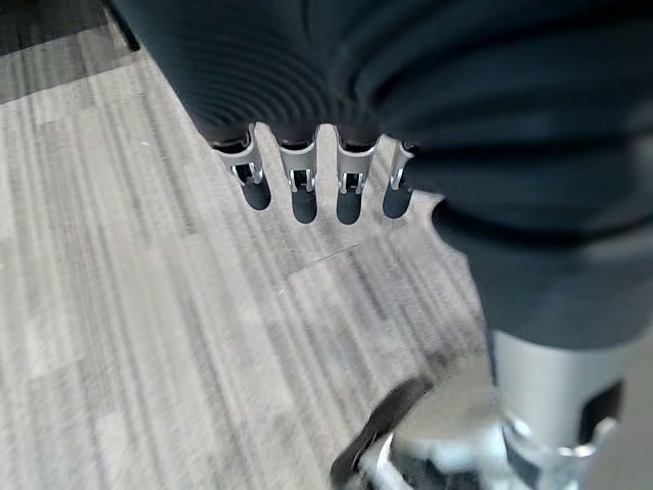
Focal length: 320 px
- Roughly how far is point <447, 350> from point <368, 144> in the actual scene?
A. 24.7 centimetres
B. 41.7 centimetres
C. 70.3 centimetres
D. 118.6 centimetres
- B.
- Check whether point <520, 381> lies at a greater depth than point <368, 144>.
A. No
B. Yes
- A.
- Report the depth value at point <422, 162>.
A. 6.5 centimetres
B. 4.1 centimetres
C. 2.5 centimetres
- A.
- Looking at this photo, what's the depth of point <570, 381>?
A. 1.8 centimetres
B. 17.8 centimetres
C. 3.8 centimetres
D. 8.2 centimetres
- D.
